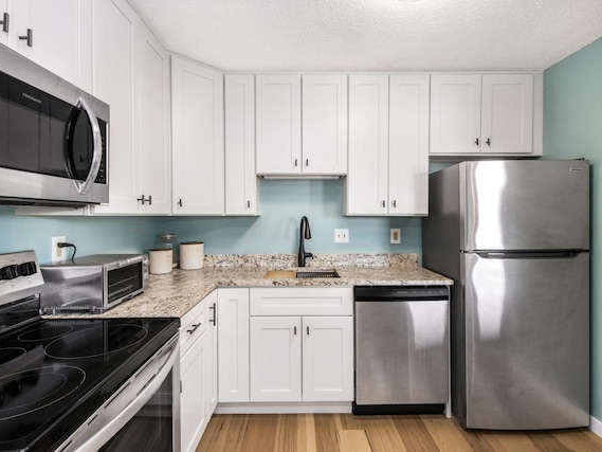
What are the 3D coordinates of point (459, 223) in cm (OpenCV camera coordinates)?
(97, -1, 194)

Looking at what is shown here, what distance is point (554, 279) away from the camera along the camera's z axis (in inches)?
73.9

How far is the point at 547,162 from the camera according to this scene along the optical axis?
6.08 feet

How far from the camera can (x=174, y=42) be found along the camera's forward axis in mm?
1996

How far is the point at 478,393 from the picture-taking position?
1.90 metres

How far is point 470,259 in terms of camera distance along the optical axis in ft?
6.19

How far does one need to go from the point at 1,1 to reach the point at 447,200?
2218mm

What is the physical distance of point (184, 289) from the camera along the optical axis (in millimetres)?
1787

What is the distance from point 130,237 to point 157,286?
54 centimetres

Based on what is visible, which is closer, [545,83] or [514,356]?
[514,356]

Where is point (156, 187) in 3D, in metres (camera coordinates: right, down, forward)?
(-0.87, -0.23, 1.93)

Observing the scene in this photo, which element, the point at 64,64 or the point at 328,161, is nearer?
the point at 64,64

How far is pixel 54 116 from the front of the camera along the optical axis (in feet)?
3.39

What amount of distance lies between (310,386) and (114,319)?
131cm

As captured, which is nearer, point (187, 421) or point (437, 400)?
point (187, 421)

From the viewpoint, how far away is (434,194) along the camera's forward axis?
2.30 m

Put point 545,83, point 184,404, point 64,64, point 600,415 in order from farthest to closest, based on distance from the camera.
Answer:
point 545,83
point 600,415
point 184,404
point 64,64

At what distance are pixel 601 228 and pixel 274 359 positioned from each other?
2.13 metres

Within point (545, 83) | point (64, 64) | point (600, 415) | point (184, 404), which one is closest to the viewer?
point (64, 64)

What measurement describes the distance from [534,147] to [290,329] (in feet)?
7.15

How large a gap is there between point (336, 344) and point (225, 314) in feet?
2.43

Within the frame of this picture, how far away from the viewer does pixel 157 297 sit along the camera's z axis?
1574 mm

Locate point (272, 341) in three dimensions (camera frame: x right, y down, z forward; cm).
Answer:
(-18, 74, 206)
